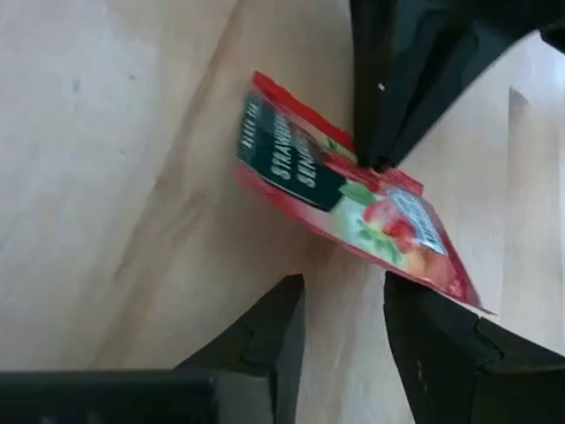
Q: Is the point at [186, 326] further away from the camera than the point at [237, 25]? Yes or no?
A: no
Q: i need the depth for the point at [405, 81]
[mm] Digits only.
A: 116
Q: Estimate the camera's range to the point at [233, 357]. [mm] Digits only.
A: 61
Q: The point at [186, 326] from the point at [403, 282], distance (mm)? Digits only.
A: 55
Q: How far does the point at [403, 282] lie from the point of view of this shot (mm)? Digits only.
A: 93
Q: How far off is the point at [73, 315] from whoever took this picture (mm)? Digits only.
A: 87
